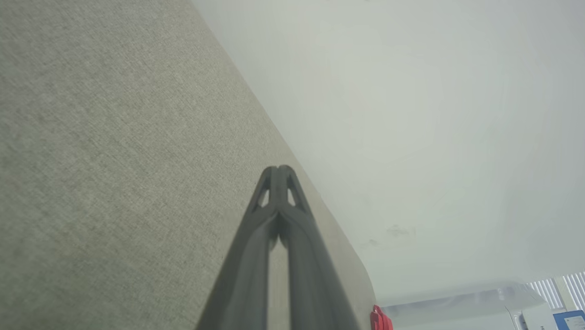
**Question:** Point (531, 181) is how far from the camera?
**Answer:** Around 706mm

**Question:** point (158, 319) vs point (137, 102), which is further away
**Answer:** Point (137, 102)

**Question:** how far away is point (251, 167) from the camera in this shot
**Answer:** Around 306mm

